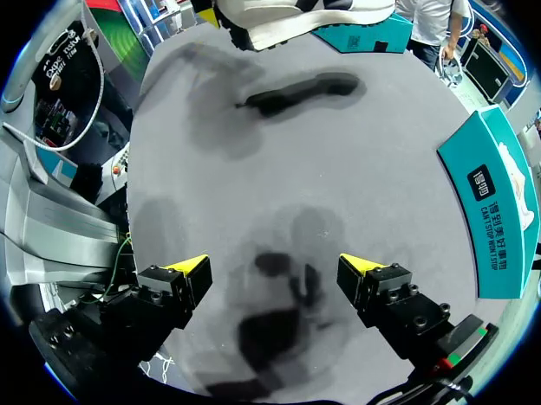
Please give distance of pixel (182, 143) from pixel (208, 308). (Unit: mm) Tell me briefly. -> The direct distance between pixel (182, 143) and pixel (208, 308) works out to 295 millimeters.
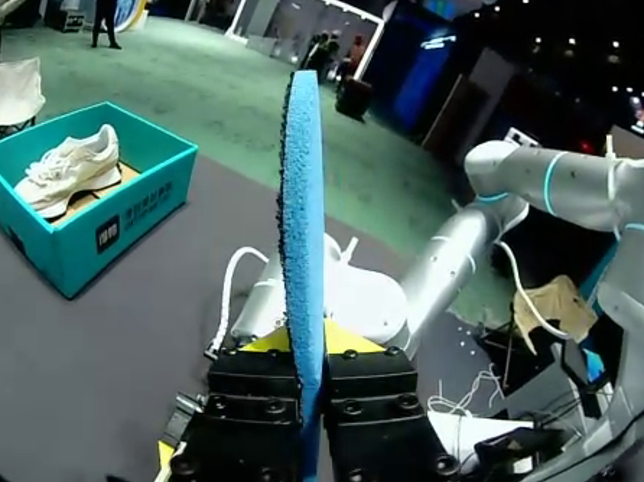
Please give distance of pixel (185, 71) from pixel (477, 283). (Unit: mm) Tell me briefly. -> The direct distance between pixel (185, 71) and pixel (477, 283) works out to 4695 millimeters.
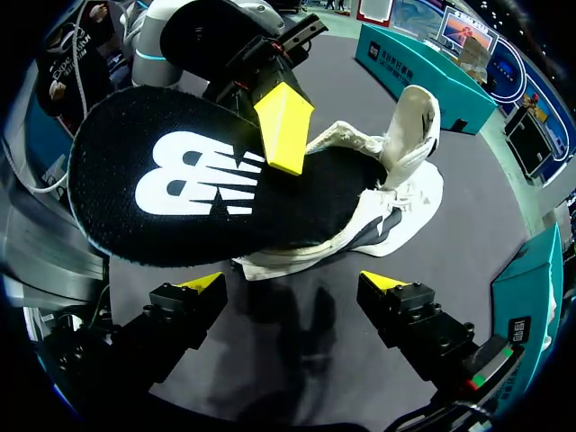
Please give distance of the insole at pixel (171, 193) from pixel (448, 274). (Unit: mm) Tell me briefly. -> The direct distance between the insole at pixel (171, 193) and pixel (448, 274) works out to 315 millimeters.
